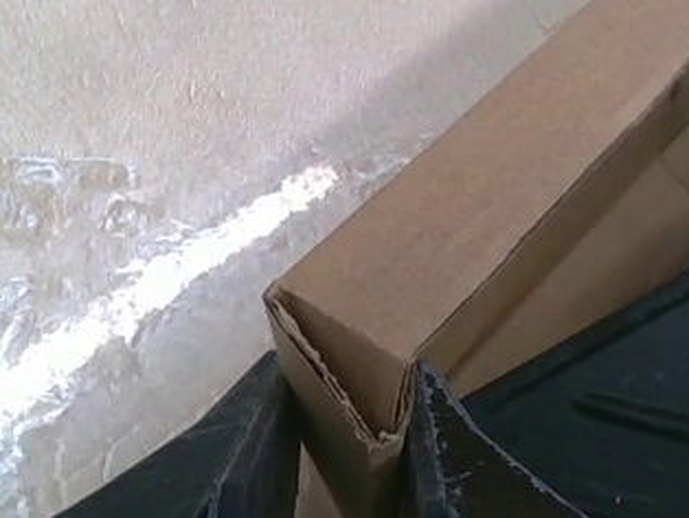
When you look at this photo, can you tell me which of the two, the spot at (409, 218) or the spot at (435, 69), is positioned farther away from the camera that took it?
Answer: Probably the spot at (435, 69).
Can you tell how far the spot at (207, 422) is from the camera in centimeters? A rough figure will do.
Answer: The depth is 11 cm.
what is distance of the spot at (595, 145) to the camera
I need it in centimeters. A rough figure will do.
Answer: Somewhere near 13 cm.
distance camera the spot at (479, 55)
I need it in centimeters. A rough figure will do.
Answer: Estimated at 22 cm.
Is the distance from the camera to the spot at (262, 253) smaller than the distance from the camera to the spot at (628, 510)? Write 1 for yes and 0 for no.
Answer: 0
